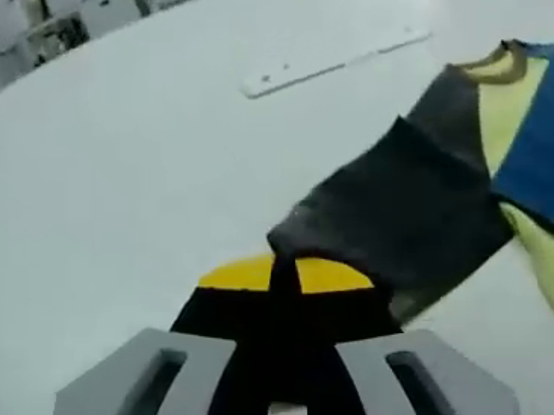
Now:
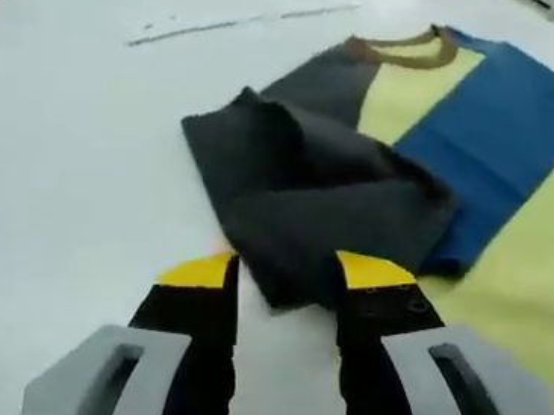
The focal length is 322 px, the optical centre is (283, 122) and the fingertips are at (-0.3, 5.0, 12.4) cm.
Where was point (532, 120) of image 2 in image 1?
out of view
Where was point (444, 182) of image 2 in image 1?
[547, 171]
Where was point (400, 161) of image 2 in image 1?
[516, 162]
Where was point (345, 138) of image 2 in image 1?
[477, 152]
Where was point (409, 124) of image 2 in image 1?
[514, 133]
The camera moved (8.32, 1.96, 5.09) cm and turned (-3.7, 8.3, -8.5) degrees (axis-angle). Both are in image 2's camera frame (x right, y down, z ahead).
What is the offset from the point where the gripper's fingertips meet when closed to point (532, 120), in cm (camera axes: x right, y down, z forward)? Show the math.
Same point in image 1: out of view, so can't triangulate
Depth by eye ≈ 21.9 cm
Right of the camera ≈ 21.6 cm
Down from the camera ≈ -0.2 cm
Offset = (right, down, depth) − fingertips = (21.6, -0.2, 21.9) − (-0.3, 5.0, 12.4) = (21.9, -5.2, 9.5) cm
Between the fingers? no
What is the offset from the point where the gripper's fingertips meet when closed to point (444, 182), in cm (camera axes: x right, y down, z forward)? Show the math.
Same point in image 1: (547, 171)
Lens distortion: too large to triangulate
Depth by eye ≈ 16.5 cm
Right of the camera ≈ 9.1 cm
Down from the camera ≈ 3.4 cm
Offset = (right, down, depth) − fingertips = (9.1, 3.4, 16.5) − (-0.3, 5.0, 12.4) = (9.4, -1.6, 4.1) cm
Between the fingers? no
